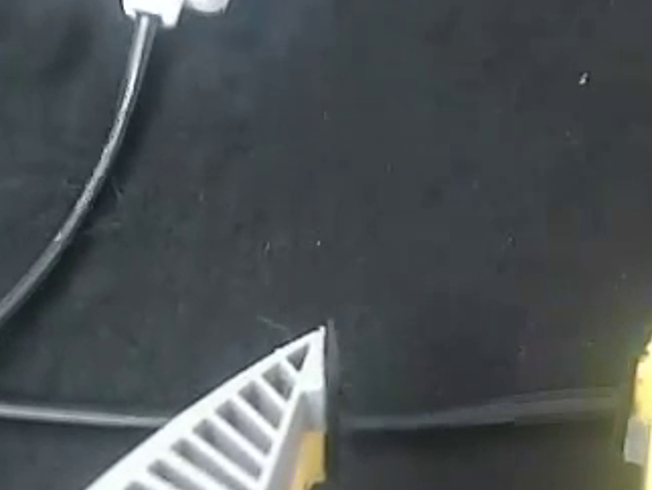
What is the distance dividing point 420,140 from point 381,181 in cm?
1.4

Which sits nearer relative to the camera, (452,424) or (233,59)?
(452,424)

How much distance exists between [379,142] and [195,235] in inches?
1.84

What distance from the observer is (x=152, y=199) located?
7.84 inches

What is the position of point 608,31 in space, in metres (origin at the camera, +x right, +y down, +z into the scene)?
(0.072, -0.055, 0.229)

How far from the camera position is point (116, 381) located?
184 mm

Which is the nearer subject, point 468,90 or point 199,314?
point 199,314

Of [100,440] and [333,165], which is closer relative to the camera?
[100,440]

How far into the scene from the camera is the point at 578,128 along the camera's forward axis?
8.57 inches

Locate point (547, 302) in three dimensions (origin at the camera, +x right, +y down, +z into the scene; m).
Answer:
(0.049, 0.013, 0.200)

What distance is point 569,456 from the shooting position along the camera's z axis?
18.8 cm

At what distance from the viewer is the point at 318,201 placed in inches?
7.99

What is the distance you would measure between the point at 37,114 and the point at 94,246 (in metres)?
0.032

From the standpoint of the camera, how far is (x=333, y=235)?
0.200 metres

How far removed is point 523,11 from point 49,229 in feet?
0.408

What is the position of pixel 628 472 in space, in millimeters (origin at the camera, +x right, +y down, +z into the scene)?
(63, 47, 187)

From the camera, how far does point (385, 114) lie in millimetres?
213

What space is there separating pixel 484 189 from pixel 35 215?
9.6 centimetres

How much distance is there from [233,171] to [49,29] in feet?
0.168

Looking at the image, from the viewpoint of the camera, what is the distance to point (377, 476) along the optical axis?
18.3 centimetres

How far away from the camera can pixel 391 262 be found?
0.200 meters
